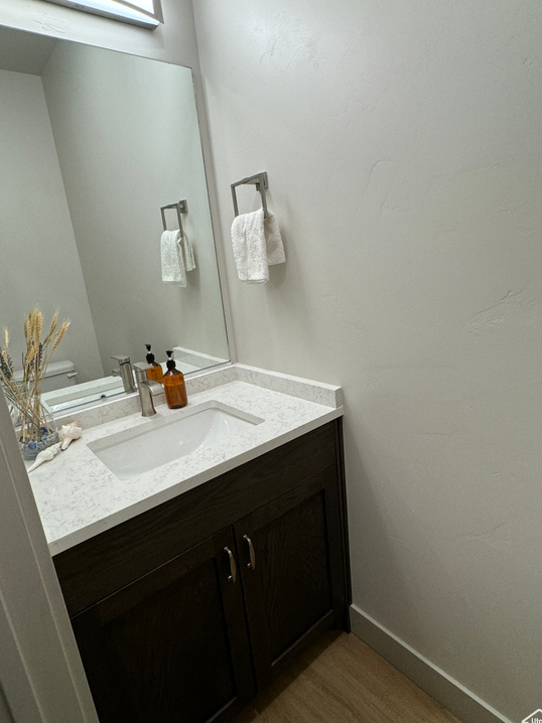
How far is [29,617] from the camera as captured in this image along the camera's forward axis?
1.79ft

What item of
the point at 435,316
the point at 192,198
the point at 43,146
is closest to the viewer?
the point at 435,316

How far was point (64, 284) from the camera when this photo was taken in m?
1.28

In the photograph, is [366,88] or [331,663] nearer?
[366,88]

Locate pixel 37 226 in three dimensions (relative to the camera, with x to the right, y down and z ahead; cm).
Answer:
(-70, -41, 122)

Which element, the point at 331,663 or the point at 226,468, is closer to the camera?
the point at 226,468

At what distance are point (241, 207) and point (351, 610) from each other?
1.52 meters

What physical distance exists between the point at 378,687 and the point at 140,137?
201 cm

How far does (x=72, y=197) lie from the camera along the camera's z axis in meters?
1.27

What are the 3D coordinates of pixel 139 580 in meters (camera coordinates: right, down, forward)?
(-0.30, 0.49, 0.91)

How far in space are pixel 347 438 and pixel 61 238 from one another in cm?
110

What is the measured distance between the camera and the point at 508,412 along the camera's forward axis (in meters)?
0.91

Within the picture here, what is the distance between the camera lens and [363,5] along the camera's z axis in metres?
0.96

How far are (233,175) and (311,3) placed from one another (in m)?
0.52

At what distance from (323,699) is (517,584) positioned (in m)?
0.75

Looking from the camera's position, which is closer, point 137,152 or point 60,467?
point 60,467

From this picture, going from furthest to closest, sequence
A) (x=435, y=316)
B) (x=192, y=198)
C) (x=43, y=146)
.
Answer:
1. (x=192, y=198)
2. (x=43, y=146)
3. (x=435, y=316)

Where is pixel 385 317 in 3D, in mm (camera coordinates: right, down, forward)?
(314, -120, 1103)

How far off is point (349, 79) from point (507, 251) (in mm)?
598

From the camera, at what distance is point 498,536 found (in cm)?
99

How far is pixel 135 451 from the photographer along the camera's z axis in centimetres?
129

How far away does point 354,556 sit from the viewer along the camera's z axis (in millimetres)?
1416

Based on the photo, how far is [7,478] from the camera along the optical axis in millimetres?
510
